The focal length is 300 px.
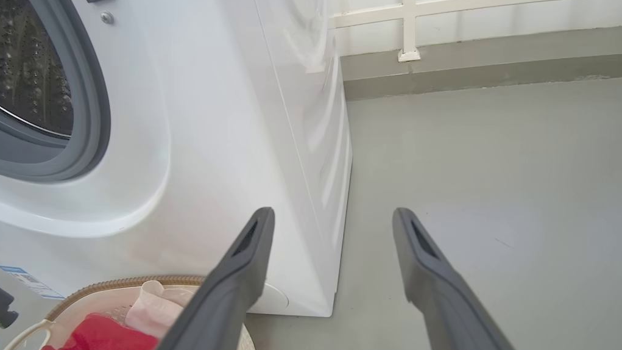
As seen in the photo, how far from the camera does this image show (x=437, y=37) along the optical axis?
105.4cm

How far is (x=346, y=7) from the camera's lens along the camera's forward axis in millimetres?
1002

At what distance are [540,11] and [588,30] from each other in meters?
0.190

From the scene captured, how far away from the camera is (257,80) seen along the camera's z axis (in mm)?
230

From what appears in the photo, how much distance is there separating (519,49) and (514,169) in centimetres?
53.4

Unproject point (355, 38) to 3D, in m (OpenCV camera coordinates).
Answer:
(0.157, -0.474, 1.075)

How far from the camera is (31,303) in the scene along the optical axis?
60.6 centimetres

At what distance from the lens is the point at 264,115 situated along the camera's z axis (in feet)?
0.784

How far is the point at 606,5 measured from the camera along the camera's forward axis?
92.1 cm

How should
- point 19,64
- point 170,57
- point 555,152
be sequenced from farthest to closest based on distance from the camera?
point 555,152, point 19,64, point 170,57

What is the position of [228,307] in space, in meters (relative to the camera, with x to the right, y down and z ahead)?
(-0.019, 0.030, 0.068)

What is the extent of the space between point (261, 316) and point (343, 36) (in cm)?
93.7

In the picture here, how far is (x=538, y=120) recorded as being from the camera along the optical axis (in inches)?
29.87

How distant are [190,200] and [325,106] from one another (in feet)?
0.807

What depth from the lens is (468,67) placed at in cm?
91.0

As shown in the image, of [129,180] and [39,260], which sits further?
[39,260]

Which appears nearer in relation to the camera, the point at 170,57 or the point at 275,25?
the point at 170,57
